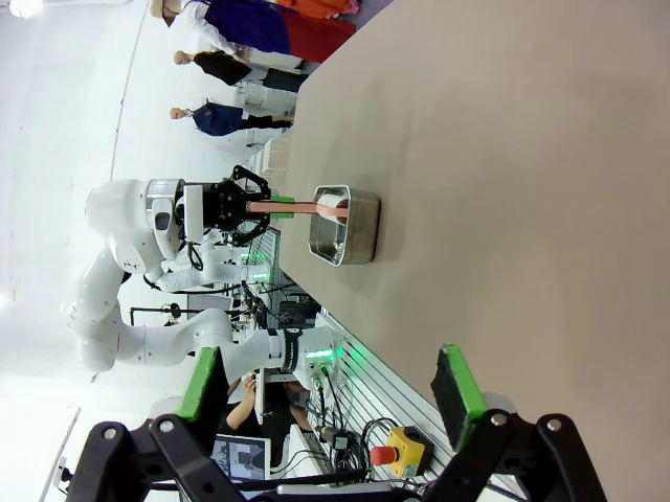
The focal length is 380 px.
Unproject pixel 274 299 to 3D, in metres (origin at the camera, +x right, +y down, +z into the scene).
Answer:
(-0.362, 0.244, 2.218)

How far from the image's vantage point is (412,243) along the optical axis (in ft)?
1.60

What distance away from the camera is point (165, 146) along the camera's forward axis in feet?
12.04

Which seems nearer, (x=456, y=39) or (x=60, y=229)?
(x=456, y=39)

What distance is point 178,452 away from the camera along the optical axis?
0.08 metres

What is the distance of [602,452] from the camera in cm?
20.7

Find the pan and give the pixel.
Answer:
[347,234]

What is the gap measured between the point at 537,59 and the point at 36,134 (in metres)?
4.66

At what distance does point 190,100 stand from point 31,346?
350.9cm

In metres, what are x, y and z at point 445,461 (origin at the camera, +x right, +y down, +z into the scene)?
(0.194, 0.362, 0.590)

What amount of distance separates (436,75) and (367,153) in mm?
208

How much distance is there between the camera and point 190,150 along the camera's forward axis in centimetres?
377.1

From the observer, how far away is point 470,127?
0.39 m

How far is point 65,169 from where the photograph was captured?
331.8 cm

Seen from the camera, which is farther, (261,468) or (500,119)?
(261,468)

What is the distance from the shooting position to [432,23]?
0.45 meters

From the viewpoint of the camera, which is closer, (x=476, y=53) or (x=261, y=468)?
(x=476, y=53)

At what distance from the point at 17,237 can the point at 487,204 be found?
15.607ft
